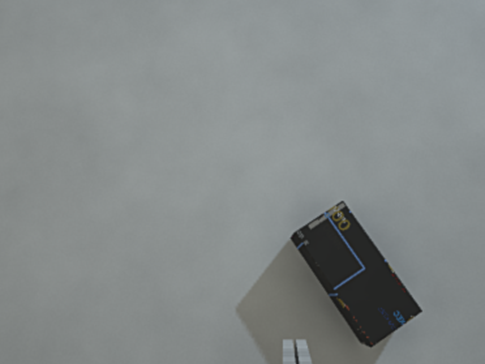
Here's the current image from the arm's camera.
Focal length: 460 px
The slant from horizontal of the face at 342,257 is 0 deg.
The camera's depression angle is 76 deg.
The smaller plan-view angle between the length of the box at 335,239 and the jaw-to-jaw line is 58 deg.
